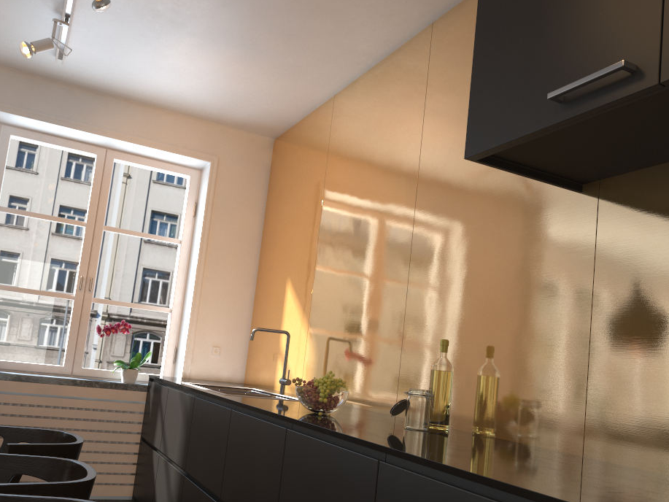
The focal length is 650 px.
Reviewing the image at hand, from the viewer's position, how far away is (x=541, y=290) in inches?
87.3

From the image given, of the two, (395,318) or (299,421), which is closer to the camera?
(299,421)

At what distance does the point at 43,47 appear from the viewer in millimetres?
3472

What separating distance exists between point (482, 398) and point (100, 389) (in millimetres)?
2909

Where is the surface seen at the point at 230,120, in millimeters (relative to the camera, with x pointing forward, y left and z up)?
(4808, 762, 954)

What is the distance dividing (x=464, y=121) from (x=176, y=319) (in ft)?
9.44

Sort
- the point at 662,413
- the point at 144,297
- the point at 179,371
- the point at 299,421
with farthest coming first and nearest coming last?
the point at 144,297 → the point at 179,371 → the point at 299,421 → the point at 662,413

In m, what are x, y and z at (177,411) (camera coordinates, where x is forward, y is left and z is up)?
(3.58, 0.88, -0.91)

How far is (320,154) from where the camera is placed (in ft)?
13.8

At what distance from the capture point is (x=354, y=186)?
12.1 feet

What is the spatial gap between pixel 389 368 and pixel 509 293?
2.77ft

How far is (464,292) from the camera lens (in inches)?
102

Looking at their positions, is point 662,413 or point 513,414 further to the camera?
point 513,414

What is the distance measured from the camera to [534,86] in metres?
1.73

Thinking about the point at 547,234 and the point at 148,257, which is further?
the point at 148,257

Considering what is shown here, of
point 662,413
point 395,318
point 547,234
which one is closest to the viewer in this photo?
point 662,413

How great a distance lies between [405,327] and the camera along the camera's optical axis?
9.65 feet

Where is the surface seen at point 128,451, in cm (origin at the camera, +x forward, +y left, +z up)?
(434, 142, -137)

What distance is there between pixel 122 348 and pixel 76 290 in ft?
156

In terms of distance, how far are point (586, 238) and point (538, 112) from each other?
1.90ft

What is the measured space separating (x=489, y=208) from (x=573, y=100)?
3.25 ft

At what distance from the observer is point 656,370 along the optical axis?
5.80 feet

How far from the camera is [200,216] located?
15.9 ft
